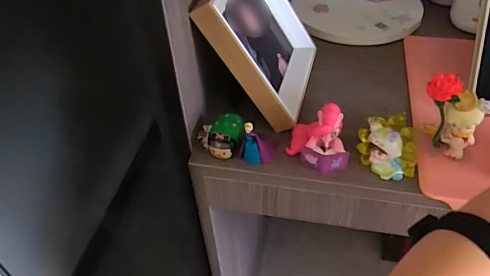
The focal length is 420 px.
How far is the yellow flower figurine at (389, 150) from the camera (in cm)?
45.0
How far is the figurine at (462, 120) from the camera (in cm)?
44.2
